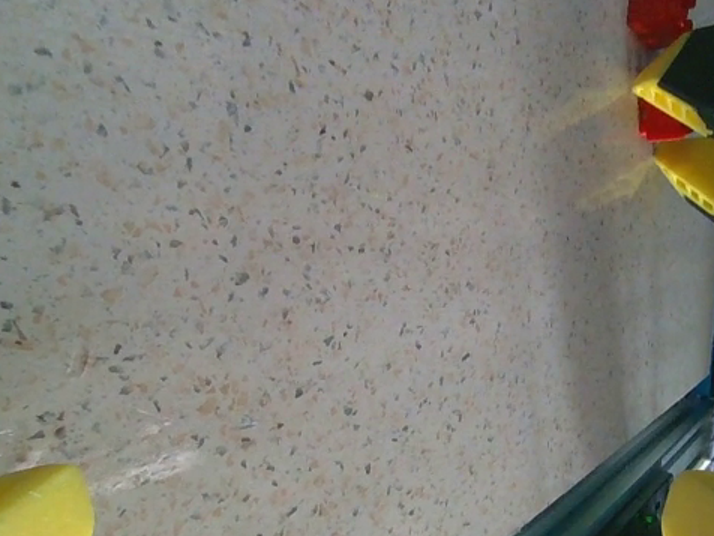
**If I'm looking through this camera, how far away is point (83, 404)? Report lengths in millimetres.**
approximately 122 mm

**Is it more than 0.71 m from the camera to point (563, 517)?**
no

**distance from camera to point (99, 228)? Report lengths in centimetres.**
approximately 12.2 cm

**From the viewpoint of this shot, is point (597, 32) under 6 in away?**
no

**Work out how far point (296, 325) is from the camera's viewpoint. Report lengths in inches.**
approximately 6.5 in

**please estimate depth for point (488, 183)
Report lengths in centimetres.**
approximately 23.4 cm

